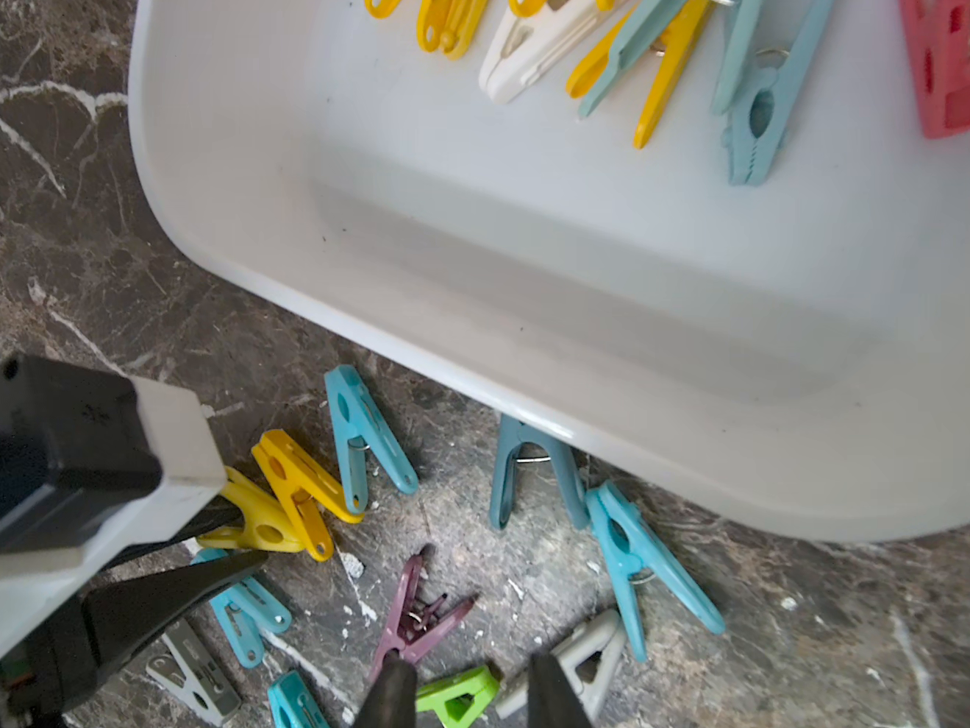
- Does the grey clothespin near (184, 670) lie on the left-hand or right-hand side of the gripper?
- left
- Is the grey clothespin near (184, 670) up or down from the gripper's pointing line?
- down
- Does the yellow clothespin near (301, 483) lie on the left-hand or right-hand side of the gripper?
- left
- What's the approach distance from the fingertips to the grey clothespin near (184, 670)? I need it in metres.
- roughly 0.101 metres
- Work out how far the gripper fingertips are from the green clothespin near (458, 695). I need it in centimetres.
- roughly 11.4 centimetres
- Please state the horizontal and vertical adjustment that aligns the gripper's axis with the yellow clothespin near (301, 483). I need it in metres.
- 0.071 metres left, 0.034 metres down
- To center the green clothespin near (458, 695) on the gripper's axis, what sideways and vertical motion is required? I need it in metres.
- 0.005 metres left, 0.094 metres down
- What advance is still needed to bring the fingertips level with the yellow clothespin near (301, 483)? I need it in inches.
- roughly 4.3 inches
